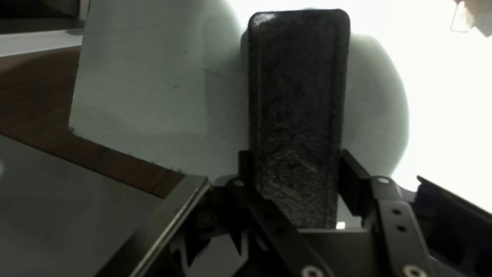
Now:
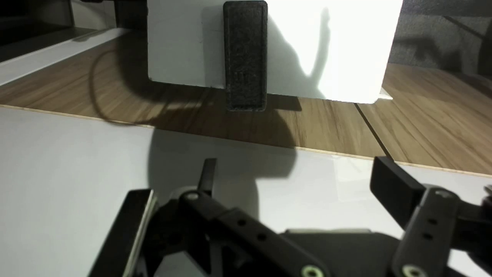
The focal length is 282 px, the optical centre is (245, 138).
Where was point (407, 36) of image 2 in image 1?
hidden
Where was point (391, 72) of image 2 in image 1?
hidden
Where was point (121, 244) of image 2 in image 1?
on the gripper
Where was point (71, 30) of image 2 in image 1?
[74, 20]
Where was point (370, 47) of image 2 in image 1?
out of view
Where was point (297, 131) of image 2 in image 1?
hidden
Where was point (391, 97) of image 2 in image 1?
hidden
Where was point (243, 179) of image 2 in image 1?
out of view
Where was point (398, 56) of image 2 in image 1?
hidden
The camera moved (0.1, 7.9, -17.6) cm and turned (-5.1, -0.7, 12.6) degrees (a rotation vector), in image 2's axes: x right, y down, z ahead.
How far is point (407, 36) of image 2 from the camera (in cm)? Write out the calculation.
In image 1: hidden, so can't triangulate
Depth ≈ 124.5 cm
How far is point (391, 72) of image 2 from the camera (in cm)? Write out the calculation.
In image 1: hidden, so can't triangulate
Depth ≈ 116.6 cm
